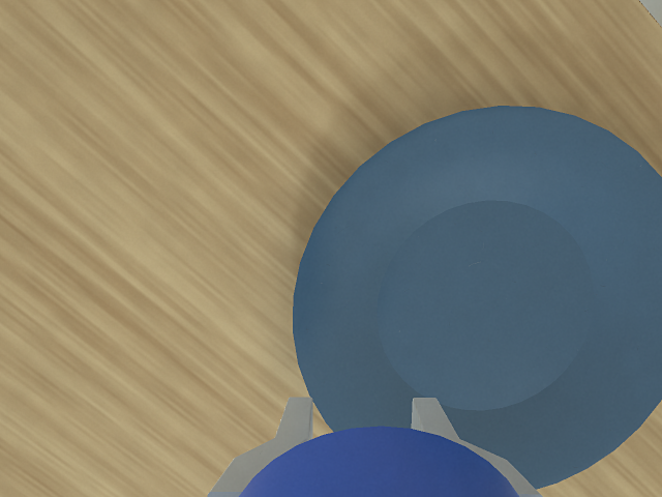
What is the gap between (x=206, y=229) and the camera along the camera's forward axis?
21.0 cm

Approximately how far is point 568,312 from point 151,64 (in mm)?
250

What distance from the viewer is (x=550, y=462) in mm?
223

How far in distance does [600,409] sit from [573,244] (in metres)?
0.092

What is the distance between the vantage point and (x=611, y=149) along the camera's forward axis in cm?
19.3

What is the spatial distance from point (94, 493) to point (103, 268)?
0.135 m

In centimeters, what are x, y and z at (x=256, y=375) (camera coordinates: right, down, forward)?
(-4.2, 7.1, 22.5)

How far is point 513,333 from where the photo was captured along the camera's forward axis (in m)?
0.221

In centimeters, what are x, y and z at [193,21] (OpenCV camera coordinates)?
(-6.6, -10.9, 19.3)

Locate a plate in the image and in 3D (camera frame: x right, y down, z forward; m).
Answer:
(491, 288), at (0.086, 0.021, 0.216)

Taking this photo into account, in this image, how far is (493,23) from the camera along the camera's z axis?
197 mm

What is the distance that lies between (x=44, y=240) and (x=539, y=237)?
258mm

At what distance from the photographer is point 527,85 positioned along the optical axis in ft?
0.664

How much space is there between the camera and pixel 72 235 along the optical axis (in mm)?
209

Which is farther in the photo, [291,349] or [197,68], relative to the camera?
[291,349]

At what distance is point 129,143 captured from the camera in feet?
0.662

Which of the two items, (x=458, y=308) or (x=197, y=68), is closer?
(x=197, y=68)
